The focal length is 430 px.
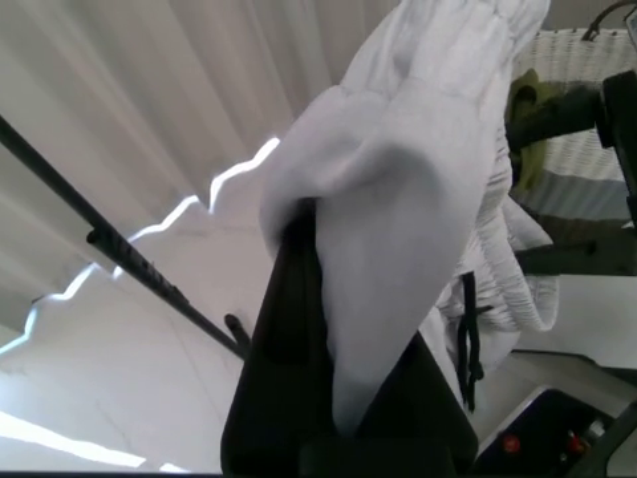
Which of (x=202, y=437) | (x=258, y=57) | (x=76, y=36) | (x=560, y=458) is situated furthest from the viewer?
(x=258, y=57)

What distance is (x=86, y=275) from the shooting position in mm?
1476

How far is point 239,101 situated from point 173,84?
0.791ft

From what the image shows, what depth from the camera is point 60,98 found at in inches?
42.06

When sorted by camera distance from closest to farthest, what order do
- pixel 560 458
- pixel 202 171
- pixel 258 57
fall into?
1. pixel 560 458
2. pixel 258 57
3. pixel 202 171

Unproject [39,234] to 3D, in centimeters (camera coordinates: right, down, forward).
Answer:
(-87.2, -1.5, 126.6)

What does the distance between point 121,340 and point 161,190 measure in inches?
20.45

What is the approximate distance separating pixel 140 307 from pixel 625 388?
1287 millimetres

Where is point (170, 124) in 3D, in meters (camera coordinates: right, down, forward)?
(-0.467, -0.361, 1.316)

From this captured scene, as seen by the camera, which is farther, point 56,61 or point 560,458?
point 56,61

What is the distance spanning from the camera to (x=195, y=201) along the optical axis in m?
1.539

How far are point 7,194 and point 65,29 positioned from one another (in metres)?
0.480

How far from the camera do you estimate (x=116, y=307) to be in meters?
1.401

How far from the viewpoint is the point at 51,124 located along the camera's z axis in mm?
1093

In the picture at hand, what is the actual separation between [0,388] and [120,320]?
1.472 feet

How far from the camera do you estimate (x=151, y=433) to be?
1167 millimetres

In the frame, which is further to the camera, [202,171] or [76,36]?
[202,171]

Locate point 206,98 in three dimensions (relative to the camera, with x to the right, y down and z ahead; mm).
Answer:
(-357, -443, 1333)

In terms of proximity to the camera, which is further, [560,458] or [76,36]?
[76,36]

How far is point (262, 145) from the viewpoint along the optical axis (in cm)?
160.0

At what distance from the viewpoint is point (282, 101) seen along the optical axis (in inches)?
57.98

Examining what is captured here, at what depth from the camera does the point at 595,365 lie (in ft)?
2.861

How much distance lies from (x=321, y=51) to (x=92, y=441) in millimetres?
1408
